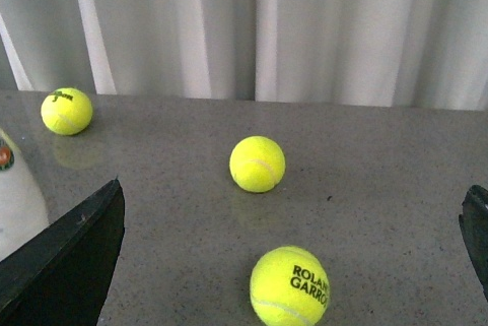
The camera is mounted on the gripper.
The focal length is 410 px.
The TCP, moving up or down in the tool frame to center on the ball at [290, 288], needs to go two hundred eighteen millimetres down.
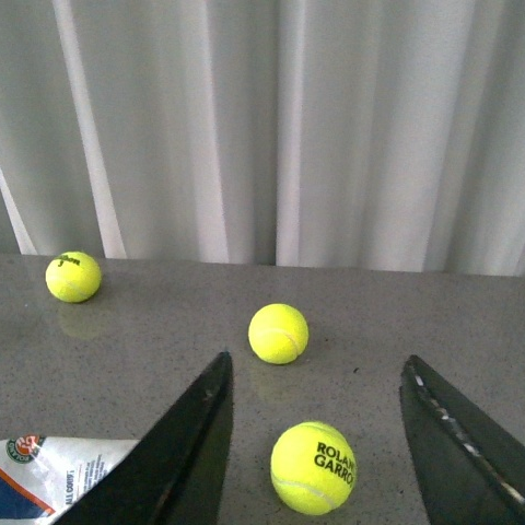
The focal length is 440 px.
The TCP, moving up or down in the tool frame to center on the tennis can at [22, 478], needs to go two hundred twelve millimetres down.
